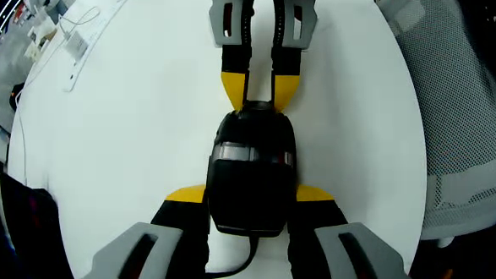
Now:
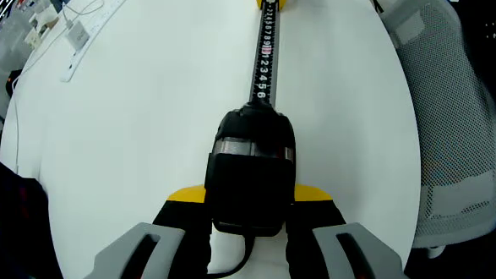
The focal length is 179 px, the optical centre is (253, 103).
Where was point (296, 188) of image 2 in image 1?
[298, 188]
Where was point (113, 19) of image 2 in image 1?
[110, 27]
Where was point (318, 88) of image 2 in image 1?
[318, 84]
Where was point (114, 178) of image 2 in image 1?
[120, 185]
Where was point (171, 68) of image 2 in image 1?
[170, 73]
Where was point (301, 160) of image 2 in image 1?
[304, 158]
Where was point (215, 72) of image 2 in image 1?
[214, 74]
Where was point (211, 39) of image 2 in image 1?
[208, 40]
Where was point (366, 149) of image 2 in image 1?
[370, 144]
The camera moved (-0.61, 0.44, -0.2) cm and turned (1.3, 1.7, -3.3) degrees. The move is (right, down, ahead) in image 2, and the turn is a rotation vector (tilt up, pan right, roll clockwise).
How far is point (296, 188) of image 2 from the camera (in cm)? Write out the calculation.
Match in image 1: (298, 188)
Lens distortion: too large to triangulate
Depth by eye ≈ 9.4 cm
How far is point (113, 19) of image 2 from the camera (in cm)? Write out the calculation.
Match in image 1: (110, 27)
Lens distortion: too large to triangulate
Depth by eye ≈ 26.1 cm
